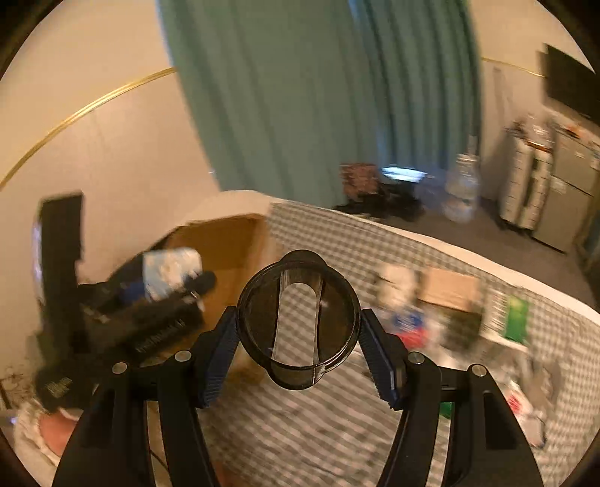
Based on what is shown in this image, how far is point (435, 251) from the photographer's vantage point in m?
0.414

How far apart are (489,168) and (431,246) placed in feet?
5.188

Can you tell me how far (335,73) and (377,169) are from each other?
0.841 metres

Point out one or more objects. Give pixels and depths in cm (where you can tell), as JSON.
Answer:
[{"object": "checked cloth", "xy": [300, 431], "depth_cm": 26.3}, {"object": "small cardboard box", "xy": [450, 289], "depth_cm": 33.5}, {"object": "dark clear round cup", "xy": [298, 318]}, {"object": "green packet", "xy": [518, 315]}, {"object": "tissue pack", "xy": [171, 274]}]

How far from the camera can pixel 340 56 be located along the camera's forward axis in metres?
1.147

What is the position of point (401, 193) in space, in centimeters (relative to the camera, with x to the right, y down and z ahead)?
(75.2, -42.3, 155.7)

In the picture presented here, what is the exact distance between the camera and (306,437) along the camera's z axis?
25.4 centimetres

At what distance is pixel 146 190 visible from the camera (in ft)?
2.082

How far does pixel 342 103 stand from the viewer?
4.340ft

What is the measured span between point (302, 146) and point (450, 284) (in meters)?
1.051

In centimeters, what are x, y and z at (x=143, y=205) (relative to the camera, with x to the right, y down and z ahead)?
(-53.1, -15.4, 64.3)

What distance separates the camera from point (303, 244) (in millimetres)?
552

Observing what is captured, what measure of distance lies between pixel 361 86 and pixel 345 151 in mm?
593

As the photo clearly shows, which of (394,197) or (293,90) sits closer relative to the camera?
(293,90)

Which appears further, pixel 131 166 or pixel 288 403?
pixel 131 166

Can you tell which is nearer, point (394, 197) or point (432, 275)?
point (432, 275)

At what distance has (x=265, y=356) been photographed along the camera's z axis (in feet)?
0.331

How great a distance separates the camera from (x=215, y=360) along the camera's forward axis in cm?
7.9
